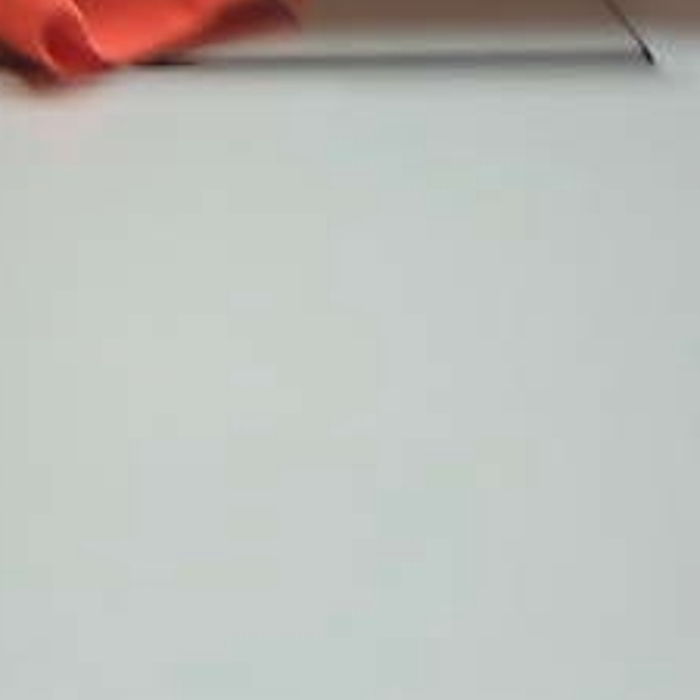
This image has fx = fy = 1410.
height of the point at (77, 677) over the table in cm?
0.0cm

